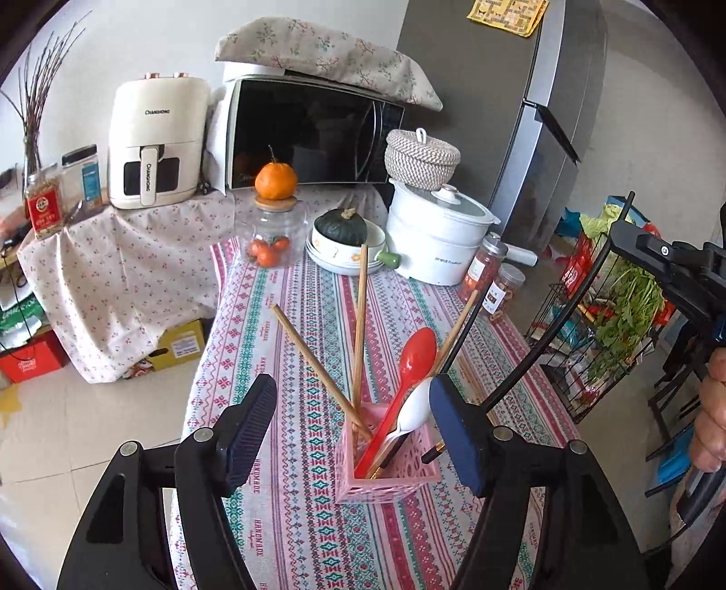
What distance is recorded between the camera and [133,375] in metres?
0.56

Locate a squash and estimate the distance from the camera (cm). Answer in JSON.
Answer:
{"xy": [343, 238], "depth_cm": 52.2}

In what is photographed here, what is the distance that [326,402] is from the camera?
34.0 cm

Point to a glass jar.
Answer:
(272,236)

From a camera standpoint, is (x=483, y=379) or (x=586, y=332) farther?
(x=586, y=332)

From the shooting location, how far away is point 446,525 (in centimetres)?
22.7

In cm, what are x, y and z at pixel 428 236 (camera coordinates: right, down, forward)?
(14.5, -13.9, 52.6)

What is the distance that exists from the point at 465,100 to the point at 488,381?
79.8 cm

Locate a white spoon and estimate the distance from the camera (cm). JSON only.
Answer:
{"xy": [415, 410], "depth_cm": 21.1}

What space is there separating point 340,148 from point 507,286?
0.51 m

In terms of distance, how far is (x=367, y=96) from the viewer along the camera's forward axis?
545mm

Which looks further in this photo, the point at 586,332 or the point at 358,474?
the point at 586,332

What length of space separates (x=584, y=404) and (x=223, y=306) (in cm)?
82.9

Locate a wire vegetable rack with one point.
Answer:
(603, 312)

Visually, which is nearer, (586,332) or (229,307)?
(229,307)

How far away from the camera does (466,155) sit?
0.71 metres

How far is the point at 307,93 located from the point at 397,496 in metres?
0.70

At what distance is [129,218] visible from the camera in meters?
0.43

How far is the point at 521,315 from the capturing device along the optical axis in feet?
3.98

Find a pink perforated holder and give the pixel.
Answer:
(389,467)

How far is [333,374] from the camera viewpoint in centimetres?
37.8

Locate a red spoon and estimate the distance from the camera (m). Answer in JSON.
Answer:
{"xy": [410, 368], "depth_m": 0.204}

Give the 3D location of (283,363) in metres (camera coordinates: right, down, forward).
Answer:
(-0.098, 0.079, 0.372)
